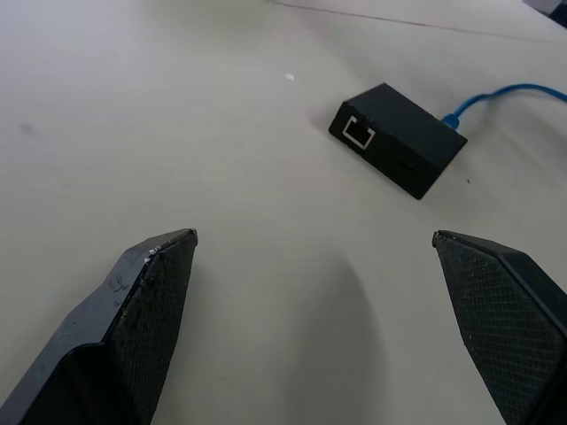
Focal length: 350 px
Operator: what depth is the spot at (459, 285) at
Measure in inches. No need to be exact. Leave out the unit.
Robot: 3
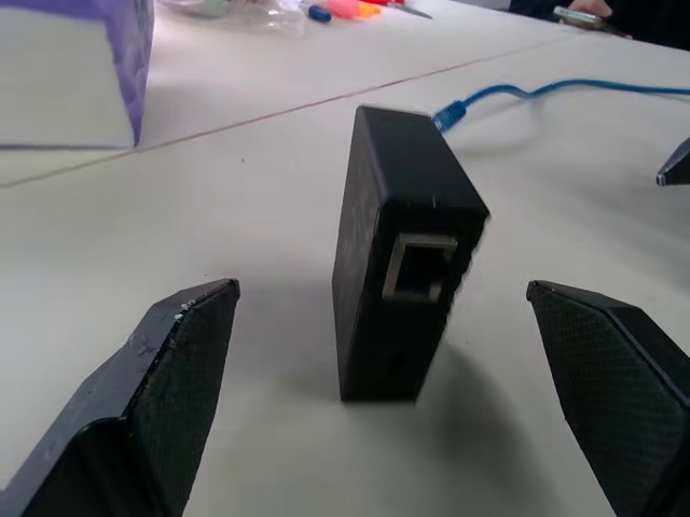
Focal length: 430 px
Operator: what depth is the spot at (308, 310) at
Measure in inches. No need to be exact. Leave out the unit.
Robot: 5
